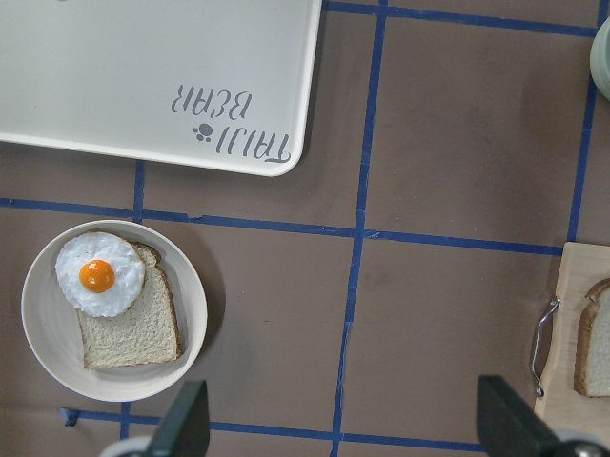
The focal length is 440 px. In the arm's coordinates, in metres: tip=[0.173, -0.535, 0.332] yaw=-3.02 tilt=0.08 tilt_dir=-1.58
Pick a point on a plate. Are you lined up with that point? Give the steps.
Plate: pixel (50, 318)
Going straight down, the gripper lands at: (316, 269)
Error right in the picture ≈ -0.291 m
Error up in the picture ≈ -0.044 m
Picture right, in the arm's axes = (cos(yaw), sin(yaw)) = (cos(-3.02), sin(-3.02)) = (-0.993, -0.121)
Picture up, in the arm's axes = (-sin(yaw), cos(yaw)) = (0.121, -0.993)
Move = error right × picture right + error up × picture up = -0.291 × (-0.993, -0.121) + (-0.044) × (0.121, -0.993) = (0.284, 0.079) m
Target = tip + move = (0.173, -0.535) + (0.284, 0.079) = (0.457, -0.456) m
Distance to move = √(0.284² + 0.079²) = 0.295 m
Lined up (within 0.02 m)? 0.295 ≥ 0.02, so no
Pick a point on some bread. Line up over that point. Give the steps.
Bread: pixel (592, 370)
Going straight down, the gripper lands at: (316, 269)
Error right in the picture ≈ 0.298 m
Error up in the picture ≈ -0.117 m
Picture right, in the arm's axes = (cos(yaw), sin(yaw)) = (cos(-3.02), sin(-3.02)) = (-0.993, -0.121)
Picture up, in the arm's axes = (-sin(yaw), cos(yaw)) = (0.121, -0.993)
Move = error right × picture right + error up × picture up = 0.298 × (-0.993, -0.121) + (-0.117) × (0.121, -0.993) = (-0.310, 0.080) m
Target = tip + move = (0.173, -0.535) + (-0.310, 0.080) = (-0.137, -0.455) m
Distance to move = √((-0.310)² + 0.080²) = 0.320 m
Lined up before the move (within 0.02 m)? 0.320 ≥ 0.02, so no
